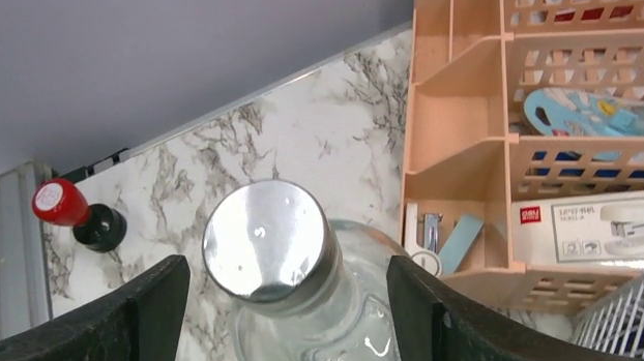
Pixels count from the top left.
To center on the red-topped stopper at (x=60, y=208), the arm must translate left.
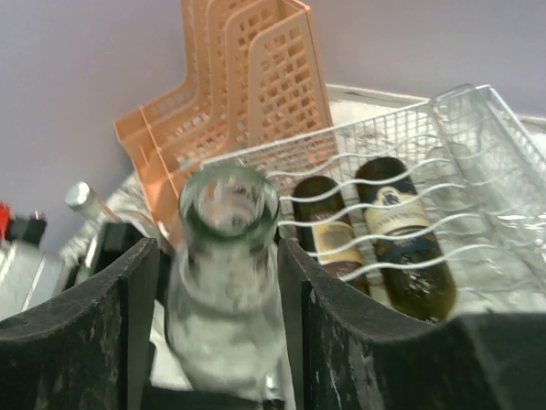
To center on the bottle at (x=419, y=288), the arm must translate right.
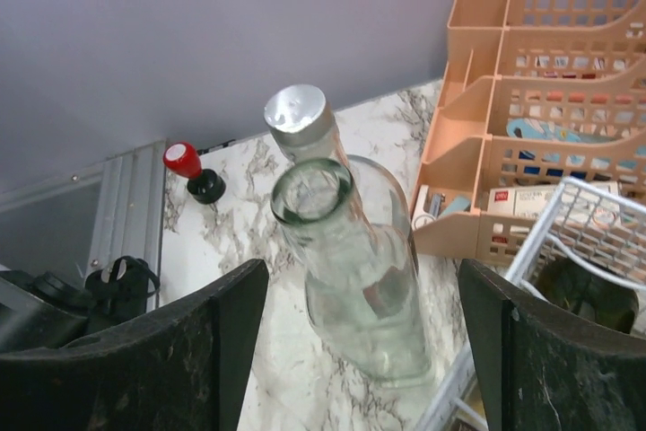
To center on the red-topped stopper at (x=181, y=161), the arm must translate left.
